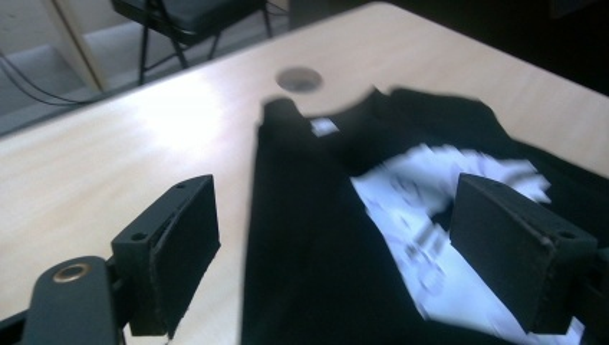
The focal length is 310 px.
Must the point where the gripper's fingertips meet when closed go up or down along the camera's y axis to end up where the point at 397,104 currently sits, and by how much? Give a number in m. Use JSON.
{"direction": "up", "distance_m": 0.072}

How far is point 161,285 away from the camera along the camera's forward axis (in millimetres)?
64

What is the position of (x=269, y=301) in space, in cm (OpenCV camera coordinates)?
(-2.0, 7.5, 18.0)

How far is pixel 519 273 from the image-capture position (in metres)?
0.07

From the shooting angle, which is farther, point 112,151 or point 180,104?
point 180,104

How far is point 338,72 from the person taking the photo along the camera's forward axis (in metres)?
0.34

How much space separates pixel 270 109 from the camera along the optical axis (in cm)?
28.9

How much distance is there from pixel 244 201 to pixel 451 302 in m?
0.15

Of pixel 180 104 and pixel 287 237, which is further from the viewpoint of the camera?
pixel 180 104

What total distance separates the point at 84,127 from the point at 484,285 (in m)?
0.33

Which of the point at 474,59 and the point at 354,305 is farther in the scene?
the point at 474,59

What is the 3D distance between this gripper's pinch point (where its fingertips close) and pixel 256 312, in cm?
10.3

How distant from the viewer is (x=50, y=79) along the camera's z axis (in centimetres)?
124.6

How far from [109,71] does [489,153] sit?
4.776 feet

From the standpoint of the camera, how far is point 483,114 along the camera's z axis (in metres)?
0.29

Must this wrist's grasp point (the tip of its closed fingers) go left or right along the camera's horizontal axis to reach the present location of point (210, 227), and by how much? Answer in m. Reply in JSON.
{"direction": "left", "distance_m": 0.037}

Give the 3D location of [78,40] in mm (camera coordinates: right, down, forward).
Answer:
(-802, -467, 1099)

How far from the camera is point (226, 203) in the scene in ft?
0.74

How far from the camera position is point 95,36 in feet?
4.40

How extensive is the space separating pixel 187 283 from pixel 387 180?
19.0 cm

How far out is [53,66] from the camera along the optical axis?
129.9 centimetres

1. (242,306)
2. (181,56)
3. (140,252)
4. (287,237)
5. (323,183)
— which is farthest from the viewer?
(181,56)

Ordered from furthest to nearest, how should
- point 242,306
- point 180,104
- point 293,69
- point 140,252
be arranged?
point 293,69 → point 180,104 → point 242,306 → point 140,252

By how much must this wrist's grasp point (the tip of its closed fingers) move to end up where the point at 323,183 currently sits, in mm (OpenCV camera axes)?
(5, 2, 121)

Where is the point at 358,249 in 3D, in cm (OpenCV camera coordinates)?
(3.6, 5.0, 20.2)

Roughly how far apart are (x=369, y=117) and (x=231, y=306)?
0.640ft

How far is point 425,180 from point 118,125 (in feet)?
0.86
